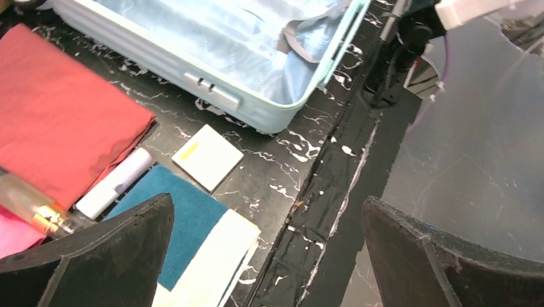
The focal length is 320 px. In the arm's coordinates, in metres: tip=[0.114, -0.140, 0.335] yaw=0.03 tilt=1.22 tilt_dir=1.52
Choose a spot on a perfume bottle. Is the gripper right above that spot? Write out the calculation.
Perfume bottle: pixel (11, 192)
Going straight down, the gripper lands at: (218, 246)
Gap right in the picture ≈ -0.258 m
Gap up in the picture ≈ 0.060 m
Picture right, in the arm's axes = (cos(yaw), sin(yaw)) = (cos(0.03), sin(0.03)) = (1.000, 0.030)
Picture up, in the arm's axes = (-sin(yaw), cos(yaw)) = (-0.030, 1.000)
Move = gap right × picture right + gap up × picture up = -0.258 × (1.000, 0.030) + 0.060 × (-0.030, 1.000) = (-0.260, 0.052) m
New position = tip + move = (0.114, -0.140) + (-0.260, 0.052) = (-0.146, -0.088) m
Distance to move = √((-0.260)² + 0.052²) = 0.265 m
Lined up (within 0.02 m)? 0.265 ≥ 0.02, so no
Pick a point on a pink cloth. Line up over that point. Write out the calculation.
Pink cloth: pixel (0, 236)
Going straight down, the gripper lands at: (218, 246)
Gap right in the picture ≈ -0.254 m
Gap up in the picture ≈ 0.006 m
Picture right, in the arm's axes = (cos(yaw), sin(yaw)) = (cos(0.03), sin(0.03)) = (1.000, 0.030)
Picture up, in the arm's axes = (-sin(yaw), cos(yaw)) = (-0.030, 1.000)
Move = gap right × picture right + gap up × picture up = -0.254 × (1.000, 0.030) + 0.006 × (-0.030, 1.000) = (-0.254, -0.002) m
New position = tip + move = (0.114, -0.140) + (-0.254, -0.002) = (-0.140, -0.142) m
Distance to move = √((-0.254)² + (-0.002)²) = 0.254 m
Already lined up (within 0.02 m)? 0.254 ≥ 0.02, so no
